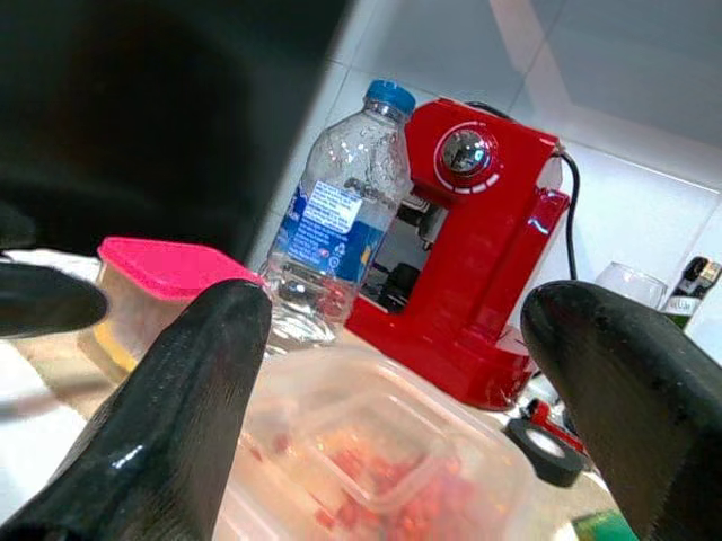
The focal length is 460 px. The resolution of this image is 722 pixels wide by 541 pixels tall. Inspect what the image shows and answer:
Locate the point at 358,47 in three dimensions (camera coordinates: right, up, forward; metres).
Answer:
(-0.002, 0.379, 0.786)

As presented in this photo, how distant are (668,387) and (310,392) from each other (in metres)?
0.202

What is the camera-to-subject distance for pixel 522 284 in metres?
0.488

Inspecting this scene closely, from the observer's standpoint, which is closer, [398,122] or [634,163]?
[398,122]

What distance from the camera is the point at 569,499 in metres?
0.363

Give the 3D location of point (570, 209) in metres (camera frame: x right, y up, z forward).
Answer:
(0.240, 0.064, 0.515)

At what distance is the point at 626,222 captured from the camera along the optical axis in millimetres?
600

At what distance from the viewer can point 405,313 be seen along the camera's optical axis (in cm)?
50.0

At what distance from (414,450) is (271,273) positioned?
13.1 centimetres

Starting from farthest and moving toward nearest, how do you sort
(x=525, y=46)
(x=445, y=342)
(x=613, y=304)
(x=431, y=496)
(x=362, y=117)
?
(x=525, y=46) > (x=445, y=342) > (x=362, y=117) > (x=431, y=496) > (x=613, y=304)

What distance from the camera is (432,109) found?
1.638 feet

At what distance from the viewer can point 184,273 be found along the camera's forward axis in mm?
264

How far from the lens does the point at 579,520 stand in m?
0.185

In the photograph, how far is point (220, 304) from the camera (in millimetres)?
81

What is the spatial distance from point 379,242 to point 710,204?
515mm

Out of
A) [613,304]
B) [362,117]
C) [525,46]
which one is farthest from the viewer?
[525,46]

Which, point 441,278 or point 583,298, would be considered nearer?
point 583,298

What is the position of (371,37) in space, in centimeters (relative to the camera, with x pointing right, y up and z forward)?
(2.1, 38.8, 77.1)

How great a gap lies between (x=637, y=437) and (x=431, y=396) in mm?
229

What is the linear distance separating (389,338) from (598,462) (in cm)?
42.5

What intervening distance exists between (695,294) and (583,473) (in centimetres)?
23.3

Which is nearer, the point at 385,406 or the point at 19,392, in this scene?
the point at 19,392

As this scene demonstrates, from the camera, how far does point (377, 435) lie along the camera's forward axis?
250 millimetres
